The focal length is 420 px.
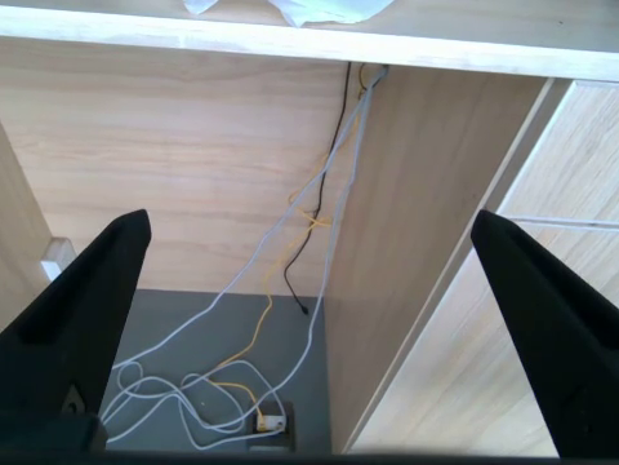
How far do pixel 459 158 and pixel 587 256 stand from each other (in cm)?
14.4

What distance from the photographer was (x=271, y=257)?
1133 millimetres

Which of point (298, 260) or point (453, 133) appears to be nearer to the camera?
point (453, 133)

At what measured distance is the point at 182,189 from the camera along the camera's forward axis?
97.0 centimetres

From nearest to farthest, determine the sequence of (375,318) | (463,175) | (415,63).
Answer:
(415,63) → (463,175) → (375,318)

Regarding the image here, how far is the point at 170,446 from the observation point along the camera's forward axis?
1.003 meters

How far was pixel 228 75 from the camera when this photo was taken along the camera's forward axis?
787 mm

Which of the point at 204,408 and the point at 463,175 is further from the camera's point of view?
the point at 204,408

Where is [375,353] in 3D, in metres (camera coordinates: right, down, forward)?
(0.107, 0.194, 0.690)

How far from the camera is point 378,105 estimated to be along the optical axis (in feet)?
2.455

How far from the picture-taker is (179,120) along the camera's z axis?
2.778 feet

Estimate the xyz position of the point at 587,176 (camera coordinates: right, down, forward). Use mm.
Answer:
(209, -42, 336)

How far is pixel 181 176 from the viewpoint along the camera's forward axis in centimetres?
94.3

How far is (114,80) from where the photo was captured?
787 millimetres

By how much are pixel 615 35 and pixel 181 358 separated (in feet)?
3.493

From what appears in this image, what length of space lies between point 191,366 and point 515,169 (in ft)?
3.146

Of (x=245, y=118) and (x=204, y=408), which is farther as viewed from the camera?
(x=204, y=408)

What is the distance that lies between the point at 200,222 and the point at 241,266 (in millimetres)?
185

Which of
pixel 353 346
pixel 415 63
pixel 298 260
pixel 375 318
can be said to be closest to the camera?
pixel 415 63

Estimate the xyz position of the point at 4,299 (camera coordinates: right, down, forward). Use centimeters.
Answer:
(-64.5, 14.1, 86.9)

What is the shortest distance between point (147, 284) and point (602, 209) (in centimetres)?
112.5

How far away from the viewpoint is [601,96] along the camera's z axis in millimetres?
288

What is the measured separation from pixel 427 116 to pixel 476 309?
23.6 centimetres
